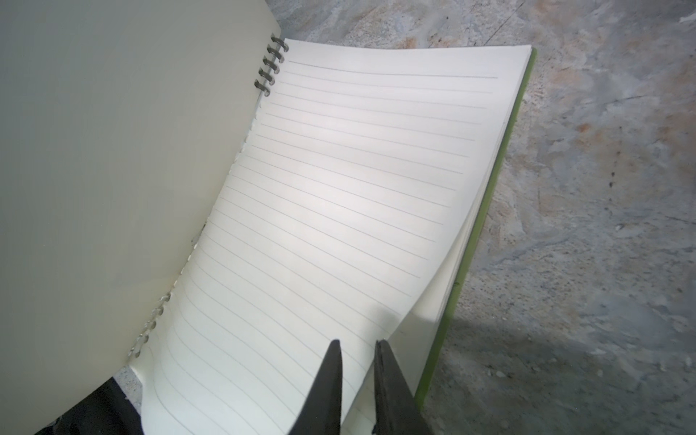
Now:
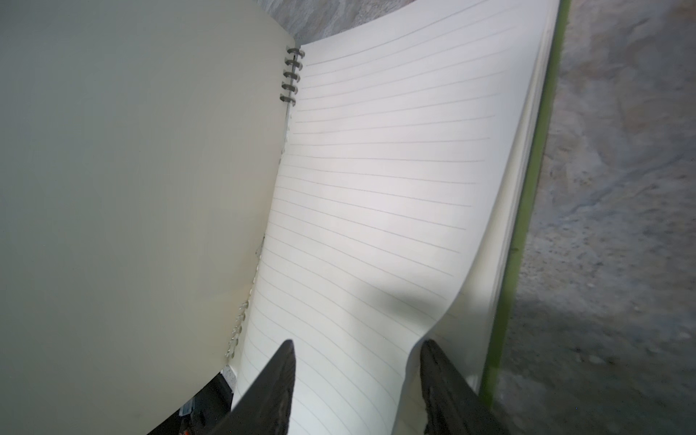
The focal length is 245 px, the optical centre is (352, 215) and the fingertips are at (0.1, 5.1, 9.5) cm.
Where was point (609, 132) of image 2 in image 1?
[530, 210]
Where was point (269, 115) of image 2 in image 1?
[239, 101]
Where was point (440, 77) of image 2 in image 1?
[419, 124]
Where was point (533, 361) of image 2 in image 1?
[458, 373]
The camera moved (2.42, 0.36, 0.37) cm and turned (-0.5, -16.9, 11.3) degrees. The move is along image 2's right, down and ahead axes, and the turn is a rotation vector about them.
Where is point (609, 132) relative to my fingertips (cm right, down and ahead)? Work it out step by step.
Match in image 1: (530, 210)
Lens distortion: small
With the camera's turn undone = (530, 210) rotated by (0.5, 16.9, -11.3) degrees = (669, 150)
Disparity in x = 669 - 609 = 60 px
Pixels from centre = 669 - 352 = 317 px
Depth = (focal length * move right - pixels from centre * move ahead) / disparity = (245 * 2.42 - 317 * 0.37) / 60 = (592.9 - 117.29) / 60 = 475.61 / 60 = 7.9 cm
Right of the camera ~ 8.3 cm
Down from the camera ~ -2.5 cm
From the fingertips = (right, down, depth) - fingertips = (8.3, -2.5, 7.9) - (0.1, 5.1, 9.5) = (8.2, -7.6, -1.6) cm
Is that point where the fingertips would close? no
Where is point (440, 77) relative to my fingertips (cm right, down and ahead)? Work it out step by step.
Match in image 1: (419, 124)
Lens distortion: small
With the camera's turn undone = (419, 124) rotated by (0.5, 16.9, -11.3) degrees = (483, 89)
Disparity in x = 483 - 440 = 43 px
Pixels from centre = 483 - 352 = 131 px
Depth = (focal length * move right - pixels from centre * move ahead) / disparity = (245 * 2.42 - 131 * 0.37) / 43 = (592.9 - 48.47) / 43 = 544.43 / 43 = 12.7 cm
Right of the camera ~ 4.5 cm
Down from the camera ~ -6.7 cm
From the fingertips = (right, down, depth) - fingertips = (4.5, -6.7, 12.7) - (0.1, 5.1, 9.5) = (4.4, -11.8, 3.2) cm
Is that point where the fingertips would close? no
